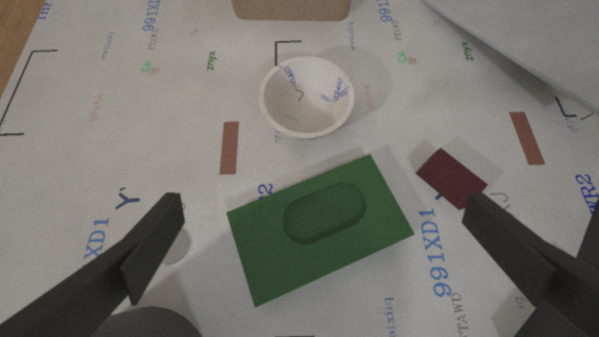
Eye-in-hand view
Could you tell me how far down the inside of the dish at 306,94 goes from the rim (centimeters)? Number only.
2.5
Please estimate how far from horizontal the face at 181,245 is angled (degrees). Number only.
0
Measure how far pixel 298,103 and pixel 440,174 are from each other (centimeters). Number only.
12.2
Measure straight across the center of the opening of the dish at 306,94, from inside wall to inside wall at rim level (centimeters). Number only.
6.5
